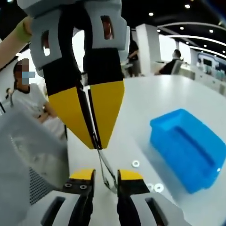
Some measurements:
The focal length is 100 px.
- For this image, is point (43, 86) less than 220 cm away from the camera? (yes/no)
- no
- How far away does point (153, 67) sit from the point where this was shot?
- 330.1 cm from the camera.
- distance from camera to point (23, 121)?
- Around 14.2 cm.
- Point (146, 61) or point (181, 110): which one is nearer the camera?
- Point (181, 110), by the look of it.
